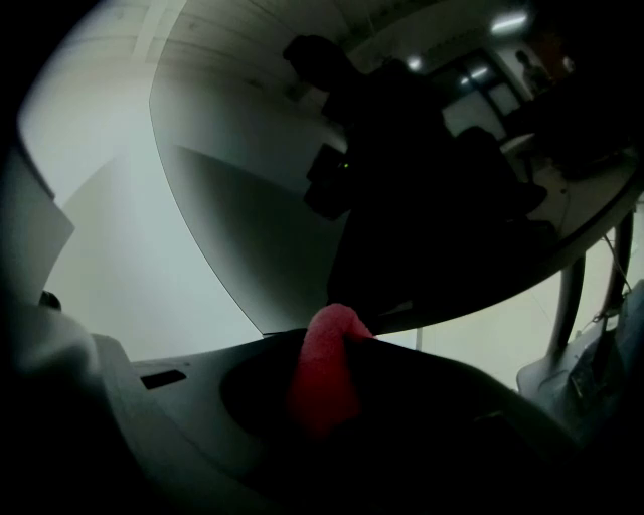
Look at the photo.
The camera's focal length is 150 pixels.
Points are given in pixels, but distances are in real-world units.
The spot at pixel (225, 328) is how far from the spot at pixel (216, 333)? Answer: 2.3 cm
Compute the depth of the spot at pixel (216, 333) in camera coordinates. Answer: 26.6 cm
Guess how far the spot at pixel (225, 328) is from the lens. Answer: 28.3 cm
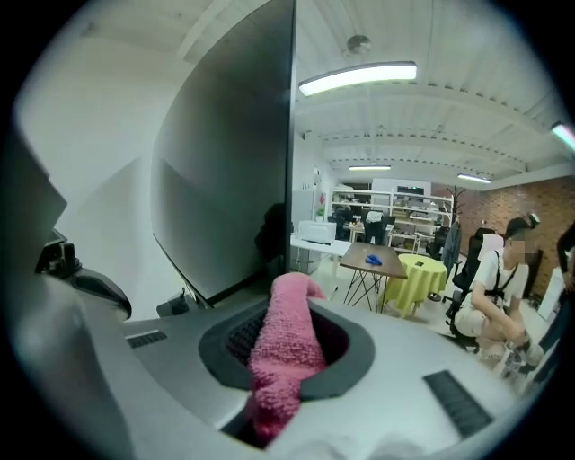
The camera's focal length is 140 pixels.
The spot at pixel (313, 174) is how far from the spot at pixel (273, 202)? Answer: 317.5 cm
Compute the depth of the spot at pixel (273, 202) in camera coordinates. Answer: 12.0 cm
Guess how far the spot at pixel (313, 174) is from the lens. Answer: 299.2 cm
